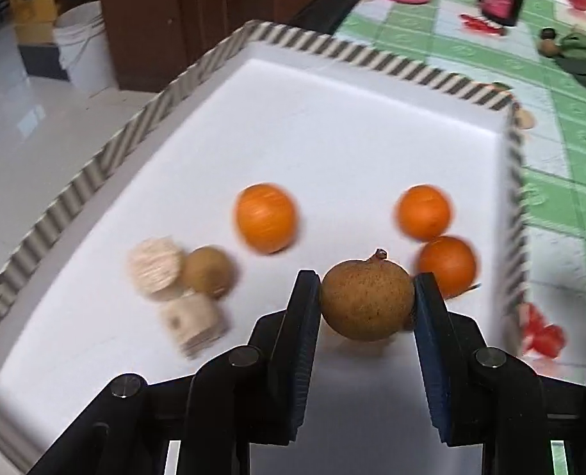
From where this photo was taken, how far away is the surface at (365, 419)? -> 157 mm
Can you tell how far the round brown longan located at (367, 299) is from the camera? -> 107 mm
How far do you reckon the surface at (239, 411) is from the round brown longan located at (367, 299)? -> 50 mm
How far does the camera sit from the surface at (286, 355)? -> 86 mm
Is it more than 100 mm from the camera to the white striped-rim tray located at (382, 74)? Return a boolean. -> True
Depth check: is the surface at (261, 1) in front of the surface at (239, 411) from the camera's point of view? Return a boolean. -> False
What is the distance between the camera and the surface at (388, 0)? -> 448 mm
